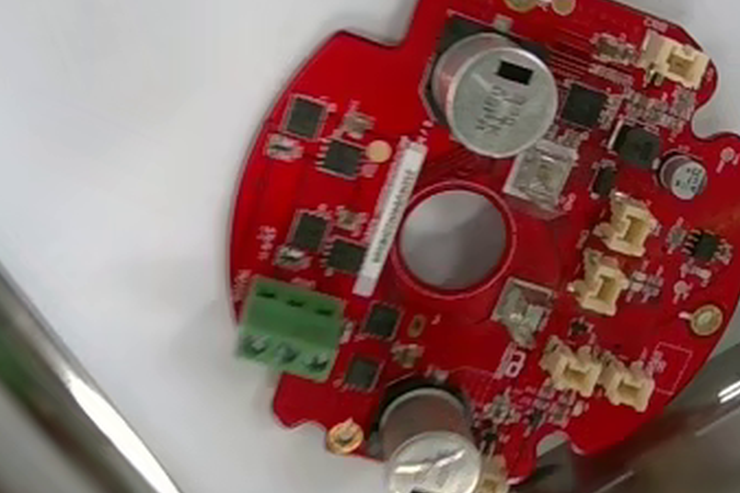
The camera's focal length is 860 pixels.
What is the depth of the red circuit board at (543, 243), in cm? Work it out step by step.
Physical size ≈ 9.0 cm
Endpoints: (254, 144), (733, 308)
Size in the image = sqrt((733 - 254)^2 + (308 - 144)^2) = 506 px
Depth = focal length * physical size / size in the image = 860 * 9.0 / 506 = 15.3 cm
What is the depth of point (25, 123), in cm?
12.9
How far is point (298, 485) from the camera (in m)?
0.167
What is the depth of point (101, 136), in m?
0.133
